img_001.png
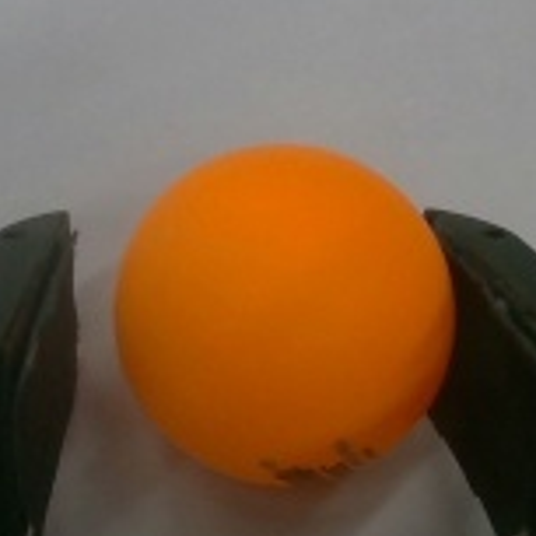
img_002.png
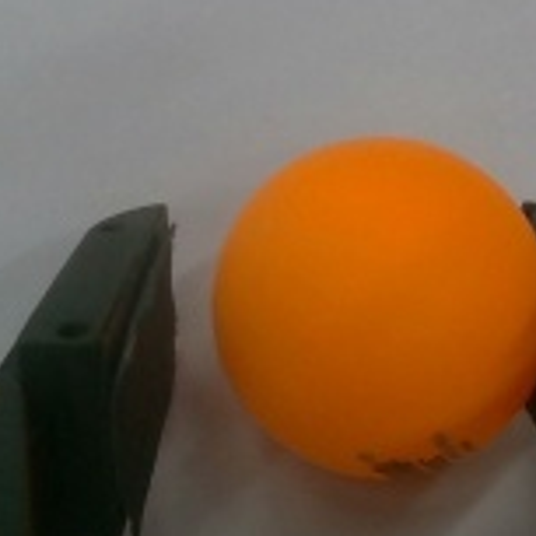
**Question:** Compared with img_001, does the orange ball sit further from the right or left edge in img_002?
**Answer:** Left

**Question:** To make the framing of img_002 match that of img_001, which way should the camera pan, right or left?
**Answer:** Right

